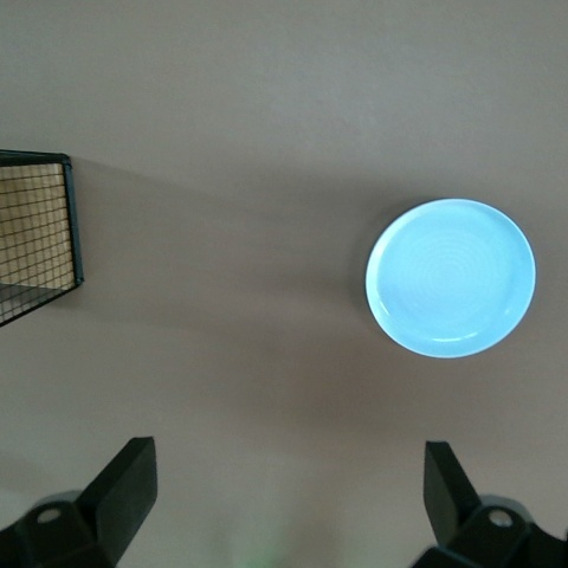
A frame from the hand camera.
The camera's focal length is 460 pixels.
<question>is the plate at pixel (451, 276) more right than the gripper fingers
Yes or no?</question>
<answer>Yes.</answer>
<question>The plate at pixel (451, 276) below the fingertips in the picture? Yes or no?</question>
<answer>No.</answer>
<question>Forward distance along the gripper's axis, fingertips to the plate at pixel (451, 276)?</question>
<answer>36.6cm.</answer>
